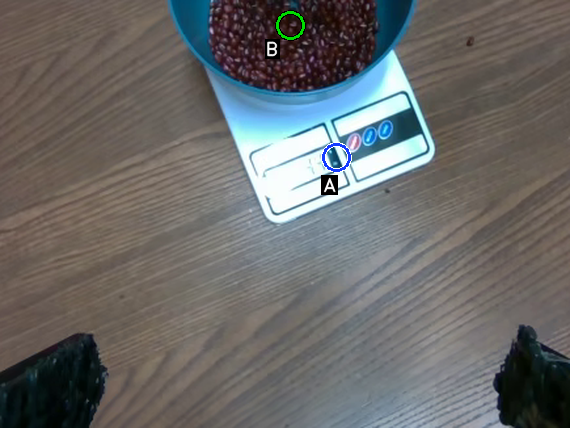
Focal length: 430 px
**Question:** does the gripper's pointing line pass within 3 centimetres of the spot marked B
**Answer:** No.

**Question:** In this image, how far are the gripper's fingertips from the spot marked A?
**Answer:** Around 27.0 centimetres, I'd say.

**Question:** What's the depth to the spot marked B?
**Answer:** I'd say 32.8 centimetres.

